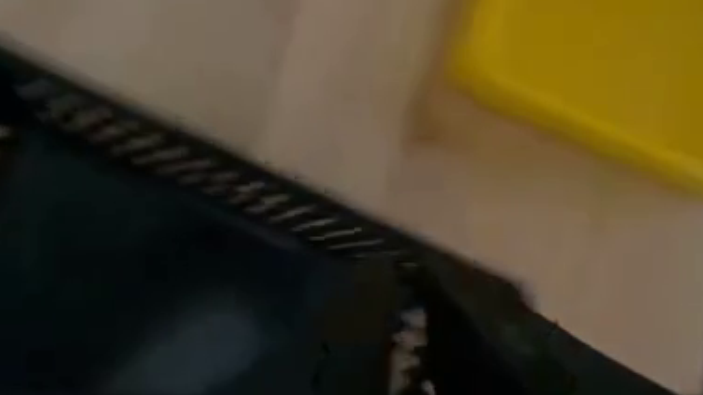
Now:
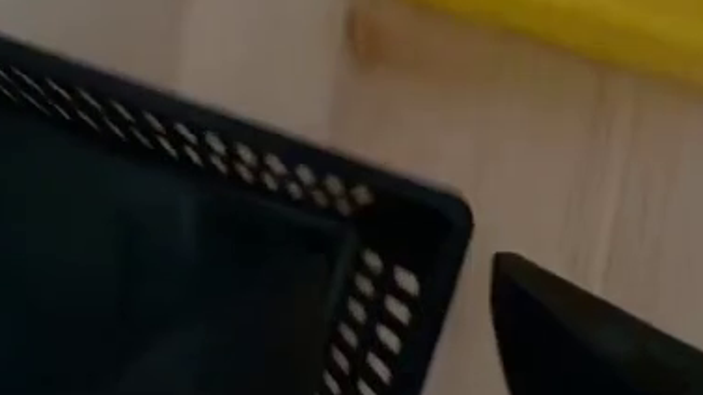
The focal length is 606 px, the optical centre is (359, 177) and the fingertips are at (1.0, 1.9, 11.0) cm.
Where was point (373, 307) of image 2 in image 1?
[422, 359]
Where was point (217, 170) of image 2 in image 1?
[309, 237]
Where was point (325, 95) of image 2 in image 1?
[385, 164]
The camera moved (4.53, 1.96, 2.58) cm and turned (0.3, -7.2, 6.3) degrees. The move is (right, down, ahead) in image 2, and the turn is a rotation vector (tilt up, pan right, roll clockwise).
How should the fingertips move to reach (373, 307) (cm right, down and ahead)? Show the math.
In image 1: (422, 359)
Lens distortion: small
Corrected for the turn = (422, 359) rotated by (-0.3, 7.2, -6.3) degrees = (521, 354)
Shift in x = 521 - 373 = 148 px
Pixels from centre = 521 - 359 = 162 px
Depth = (focal length * move right - pixels from centre * move ahead) / shift = (606 * 4.53 - 162 * 2.58) / 148 = (2745.18 - 417.96) / 148 = 2327.22 / 148 = 15.7 cm
Right of the camera = (x - centre x) * depth / focal length = (373 - 359) * 15.7 / 606 = 0.4 cm
Down from the camera = (y - centre y) * depth / focal length = (307 - 177) * 15.7 / 606 = 3.4 cm
From the fingertips = (right, down, depth) - fingertips = (0.4, 3.4, 15.7) - (1.0, 1.9, 11.0) = (-0.6, 1.5, 4.7) cm
Would closing now pinch that exact spot? no
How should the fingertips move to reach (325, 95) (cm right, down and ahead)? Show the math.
In image 1: (385, 164)
Lens distortion: small
Corrected for the turn = (385, 164) rotated by (-0.3, 7.2, -6.3) degrees = (461, 160)
Shift in x = 461 - 325 = 136 px
Pixels from centre = 461 - 359 = 102 px
Depth = (focal length * move right - pixels from centre * move ahead) / shift = (606 * 4.53 - 102 * 2.58) / 136 = (2745.18 - 263.16) / 136 = 2482.02 / 136 = 18.3 cm
Right of the camera = (x - centre x) * depth / focal length = (325 - 359) * 18.3 / 606 = -1.0 cm
Down from the camera = (y - centre y) * depth / focal length = (95 - 177) * 18.3 / 606 = -2.5 cm
From the fingertips = (right, down, depth) - fingertips = (-1.0, -2.5, 18.3) - (1.0, 1.9, 11.0) = (-2.0, -4.4, 7.3) cm
Would closing now pinch that exact spot? no
